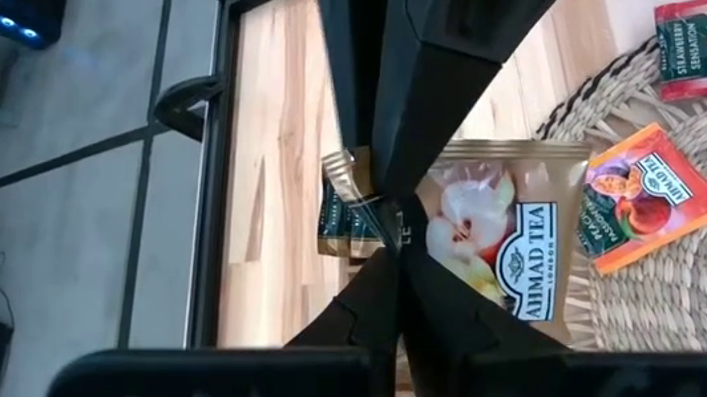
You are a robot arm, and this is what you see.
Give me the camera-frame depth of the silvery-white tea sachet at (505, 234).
It's roughly 4.4 inches from the lens.

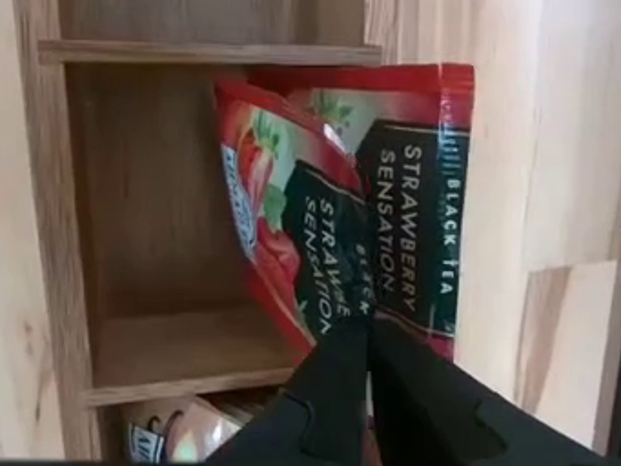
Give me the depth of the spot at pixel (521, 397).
It's roughly 9.4 inches from the lens.

